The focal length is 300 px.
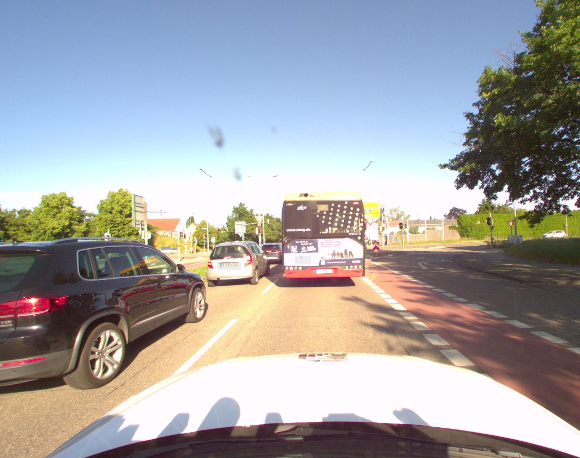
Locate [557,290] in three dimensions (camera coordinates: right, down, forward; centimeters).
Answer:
(762, 172, 778)

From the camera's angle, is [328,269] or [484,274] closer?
[328,269]

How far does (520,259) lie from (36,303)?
1872 cm

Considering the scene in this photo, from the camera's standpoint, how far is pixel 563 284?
27.2 feet

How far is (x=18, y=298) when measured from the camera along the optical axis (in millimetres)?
3052

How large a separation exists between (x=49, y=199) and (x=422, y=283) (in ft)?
231

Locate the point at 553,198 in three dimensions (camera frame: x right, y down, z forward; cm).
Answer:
(1355, -155, 1421)

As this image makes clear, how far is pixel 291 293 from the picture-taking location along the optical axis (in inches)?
351

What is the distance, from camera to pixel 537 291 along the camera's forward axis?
7.78 meters

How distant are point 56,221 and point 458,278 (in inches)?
2631

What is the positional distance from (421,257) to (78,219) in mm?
65996

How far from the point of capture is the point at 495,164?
12.6 m

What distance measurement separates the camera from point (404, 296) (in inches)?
299

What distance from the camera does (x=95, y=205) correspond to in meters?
58.7

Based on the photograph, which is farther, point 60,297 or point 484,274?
point 484,274

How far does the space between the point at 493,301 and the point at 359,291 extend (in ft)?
11.1

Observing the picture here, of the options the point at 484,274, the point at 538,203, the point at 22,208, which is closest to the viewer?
the point at 484,274

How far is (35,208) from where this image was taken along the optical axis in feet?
198

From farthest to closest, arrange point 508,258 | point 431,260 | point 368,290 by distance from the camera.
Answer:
point 431,260 > point 508,258 > point 368,290

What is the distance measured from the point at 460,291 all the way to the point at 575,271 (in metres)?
5.88

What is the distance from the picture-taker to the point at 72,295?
3380mm

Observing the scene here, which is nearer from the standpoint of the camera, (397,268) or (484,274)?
(484,274)

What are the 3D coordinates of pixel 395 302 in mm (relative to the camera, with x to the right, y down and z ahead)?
(2526, 1732, 6884)
